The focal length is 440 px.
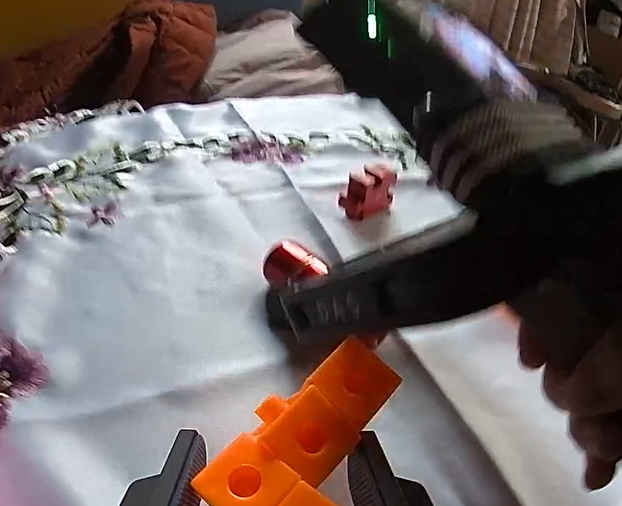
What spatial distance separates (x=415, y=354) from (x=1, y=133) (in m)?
0.416

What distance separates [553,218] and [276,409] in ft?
0.263

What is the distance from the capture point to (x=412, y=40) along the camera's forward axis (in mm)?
101

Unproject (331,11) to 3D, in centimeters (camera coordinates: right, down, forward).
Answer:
(0.7, -6.9, 11.3)

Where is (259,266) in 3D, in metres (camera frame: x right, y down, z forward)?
(-0.028, 0.007, 0.242)

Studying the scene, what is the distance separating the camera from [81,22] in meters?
0.720

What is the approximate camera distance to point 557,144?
9.3 centimetres

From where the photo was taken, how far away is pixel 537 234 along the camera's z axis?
8.9cm

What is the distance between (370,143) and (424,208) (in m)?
0.112

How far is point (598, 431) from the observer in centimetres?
10.8

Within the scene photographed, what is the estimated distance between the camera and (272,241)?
263 mm

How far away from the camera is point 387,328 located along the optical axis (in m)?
0.115

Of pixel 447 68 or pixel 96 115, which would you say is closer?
pixel 447 68

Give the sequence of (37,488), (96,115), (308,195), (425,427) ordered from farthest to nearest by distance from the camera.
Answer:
(96,115) > (308,195) > (425,427) > (37,488)

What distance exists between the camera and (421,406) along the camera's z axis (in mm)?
180

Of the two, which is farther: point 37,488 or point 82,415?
point 82,415

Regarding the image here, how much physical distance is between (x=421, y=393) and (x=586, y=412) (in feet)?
0.288

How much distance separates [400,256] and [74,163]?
0.304 meters

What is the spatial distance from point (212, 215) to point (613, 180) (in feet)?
0.773

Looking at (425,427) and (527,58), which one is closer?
(425,427)

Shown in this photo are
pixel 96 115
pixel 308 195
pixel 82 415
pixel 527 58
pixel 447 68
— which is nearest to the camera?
pixel 447 68

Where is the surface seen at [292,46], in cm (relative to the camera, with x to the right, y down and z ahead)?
(-2.4, -32.8, 64.9)

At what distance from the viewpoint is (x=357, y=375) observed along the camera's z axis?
0.113m
